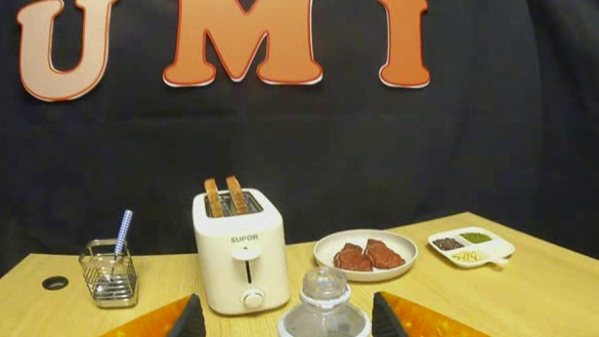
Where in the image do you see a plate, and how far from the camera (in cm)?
[365, 276], 46.9 cm

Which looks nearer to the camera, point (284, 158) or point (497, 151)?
point (284, 158)

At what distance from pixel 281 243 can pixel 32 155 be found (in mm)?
576

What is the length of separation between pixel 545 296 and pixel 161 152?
745mm

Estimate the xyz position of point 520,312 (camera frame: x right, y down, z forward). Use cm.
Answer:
(31.3, 23.5, 35.4)

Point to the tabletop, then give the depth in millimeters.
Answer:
[547,310], 343 millimeters

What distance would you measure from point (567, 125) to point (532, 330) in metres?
0.807

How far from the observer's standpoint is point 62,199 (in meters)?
0.575

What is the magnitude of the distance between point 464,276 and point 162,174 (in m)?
0.591

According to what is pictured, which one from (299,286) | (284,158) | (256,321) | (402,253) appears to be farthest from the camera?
(284,158)

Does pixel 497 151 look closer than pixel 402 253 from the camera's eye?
No

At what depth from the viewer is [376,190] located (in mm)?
757

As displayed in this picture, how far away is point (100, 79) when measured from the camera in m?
0.561

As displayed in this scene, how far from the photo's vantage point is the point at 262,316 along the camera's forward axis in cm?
38.4

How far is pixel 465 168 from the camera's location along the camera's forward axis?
32.66 inches

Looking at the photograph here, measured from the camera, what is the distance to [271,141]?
67.1 centimetres

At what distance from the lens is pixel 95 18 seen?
53.3 cm

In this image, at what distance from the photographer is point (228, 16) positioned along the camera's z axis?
60.7cm

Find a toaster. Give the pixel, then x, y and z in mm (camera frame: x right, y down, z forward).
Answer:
(241, 251), at (-65, 108, 364)

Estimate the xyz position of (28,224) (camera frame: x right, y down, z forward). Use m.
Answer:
(-0.602, 0.150, 0.557)
